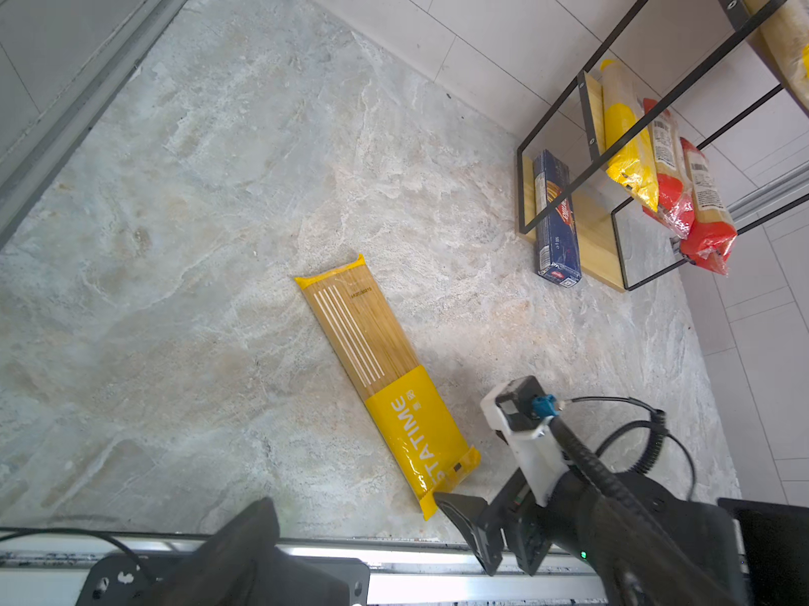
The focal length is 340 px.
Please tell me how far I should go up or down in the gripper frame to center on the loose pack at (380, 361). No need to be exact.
0.12 meters down.
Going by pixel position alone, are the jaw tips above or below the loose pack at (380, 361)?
Below.
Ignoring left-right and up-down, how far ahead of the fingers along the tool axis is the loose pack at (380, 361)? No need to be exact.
0.24 meters.
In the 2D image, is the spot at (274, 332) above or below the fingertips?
Above.
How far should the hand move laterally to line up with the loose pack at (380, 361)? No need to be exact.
0.06 meters to the left.
